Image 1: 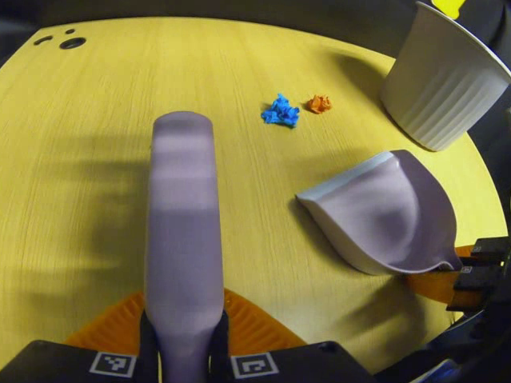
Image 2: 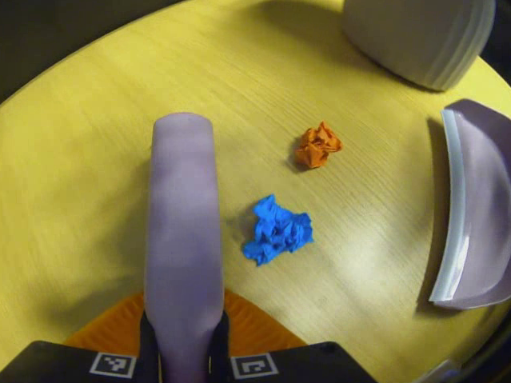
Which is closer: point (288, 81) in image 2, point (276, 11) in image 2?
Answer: point (288, 81) in image 2
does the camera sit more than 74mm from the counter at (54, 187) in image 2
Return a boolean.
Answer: true
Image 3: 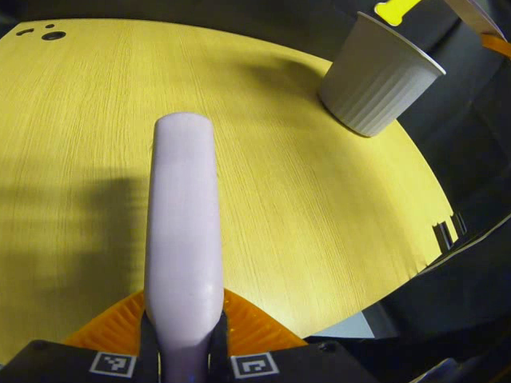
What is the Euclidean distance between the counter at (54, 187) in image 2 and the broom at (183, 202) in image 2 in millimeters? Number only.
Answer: 153
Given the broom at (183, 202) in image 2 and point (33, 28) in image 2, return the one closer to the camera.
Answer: broom at (183, 202) in image 2
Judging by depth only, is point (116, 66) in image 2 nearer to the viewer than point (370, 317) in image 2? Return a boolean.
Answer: false
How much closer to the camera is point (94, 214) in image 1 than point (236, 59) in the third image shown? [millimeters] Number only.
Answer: 277
